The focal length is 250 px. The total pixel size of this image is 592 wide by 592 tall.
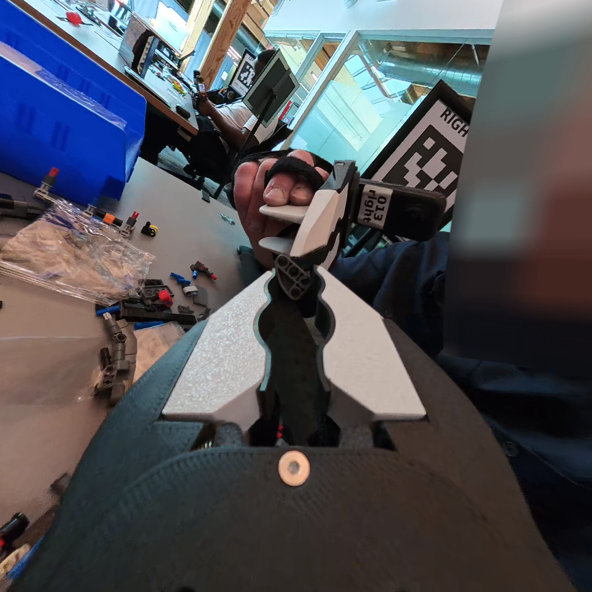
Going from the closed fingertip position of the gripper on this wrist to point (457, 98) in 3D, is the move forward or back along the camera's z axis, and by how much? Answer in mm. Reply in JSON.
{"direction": "forward", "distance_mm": 398}

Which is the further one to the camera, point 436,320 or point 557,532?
point 436,320

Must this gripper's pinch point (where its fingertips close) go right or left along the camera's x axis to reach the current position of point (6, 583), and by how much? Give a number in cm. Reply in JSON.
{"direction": "left", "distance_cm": 10.3}

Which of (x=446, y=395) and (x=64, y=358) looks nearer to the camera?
(x=446, y=395)

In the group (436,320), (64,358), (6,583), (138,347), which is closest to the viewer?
(6,583)

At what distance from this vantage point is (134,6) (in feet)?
12.22

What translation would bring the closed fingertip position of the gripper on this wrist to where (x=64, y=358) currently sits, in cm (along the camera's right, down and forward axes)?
(-15.7, 5.8, 1.7)

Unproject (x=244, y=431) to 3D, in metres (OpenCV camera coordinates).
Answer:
(-0.015, 0.040, 0.073)

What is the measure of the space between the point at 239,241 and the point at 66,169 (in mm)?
271

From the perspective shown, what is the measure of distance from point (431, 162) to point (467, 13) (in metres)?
2.91

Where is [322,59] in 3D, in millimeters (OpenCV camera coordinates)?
(441, -4011, 4204)

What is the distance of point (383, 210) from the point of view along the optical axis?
24.8 cm

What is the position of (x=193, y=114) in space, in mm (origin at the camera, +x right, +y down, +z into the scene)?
(-630, -1115, 1526)

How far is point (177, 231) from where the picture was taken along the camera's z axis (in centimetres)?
37.3

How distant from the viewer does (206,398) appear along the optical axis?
66 millimetres

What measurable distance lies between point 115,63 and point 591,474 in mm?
1852

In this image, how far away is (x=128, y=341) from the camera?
203 mm

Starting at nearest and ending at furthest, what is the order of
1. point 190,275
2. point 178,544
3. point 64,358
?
point 178,544
point 64,358
point 190,275

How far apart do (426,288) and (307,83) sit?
529.3cm

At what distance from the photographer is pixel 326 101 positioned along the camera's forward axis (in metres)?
3.90

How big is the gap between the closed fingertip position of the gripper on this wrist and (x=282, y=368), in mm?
160

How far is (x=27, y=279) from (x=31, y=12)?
1451mm

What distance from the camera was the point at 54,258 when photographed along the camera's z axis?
200 mm

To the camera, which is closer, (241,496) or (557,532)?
(241,496)

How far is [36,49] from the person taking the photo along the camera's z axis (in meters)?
0.31

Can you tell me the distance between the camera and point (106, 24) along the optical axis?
1.70 m

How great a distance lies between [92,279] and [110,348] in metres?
0.07
